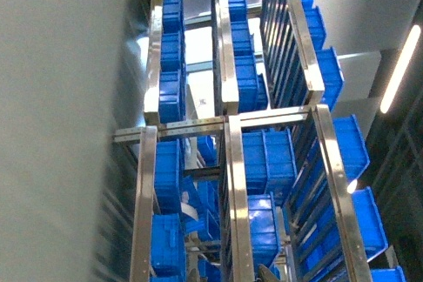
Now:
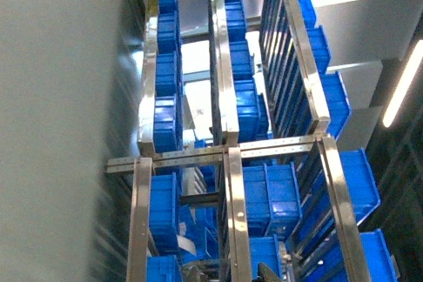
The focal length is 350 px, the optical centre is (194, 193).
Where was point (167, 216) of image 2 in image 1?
[171, 177]
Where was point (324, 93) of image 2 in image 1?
[319, 66]
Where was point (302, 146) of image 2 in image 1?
[298, 115]
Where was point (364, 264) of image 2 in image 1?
[353, 215]
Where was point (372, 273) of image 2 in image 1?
[361, 225]
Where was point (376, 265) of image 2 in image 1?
[365, 218]
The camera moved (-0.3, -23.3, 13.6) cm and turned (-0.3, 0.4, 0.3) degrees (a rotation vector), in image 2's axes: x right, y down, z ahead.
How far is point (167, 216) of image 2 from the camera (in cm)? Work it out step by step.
Same point in image 1: (171, 177)
Lens distortion: small
Without the rotation = (171, 177) rotated by (0.3, -0.4, -0.3) degrees = (168, 175)
Shift in y = 175 - 216 = -41 px
Pixels from centre = 175 - 193 = -18 px
Depth = (focal length · move down - pixels from centre · move ahead) / shift = (350 · (-23.3) - (-18) · 13.6) / (-41) = (-8155 - (-244.8)) / (-41) = -7910.2 / (-41) = 192.9 cm
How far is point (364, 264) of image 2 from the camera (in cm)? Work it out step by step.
Same point in image 1: (353, 215)
Lens distortion: small
Without the rotation = (353, 215) rotated by (0.3, -0.4, -0.3) degrees = (350, 212)
Shift in y = 212 - 264 = -52 px
Pixels from centre = 212 - 193 = 19 px
Depth = (focal length · move down - pixels from centre · move ahead) / shift = (350 · (-23.3) - 19 · 13.6) / (-52) = (-8155 - 258.4) / (-52) = -8413.4 / (-52) = 161.8 cm
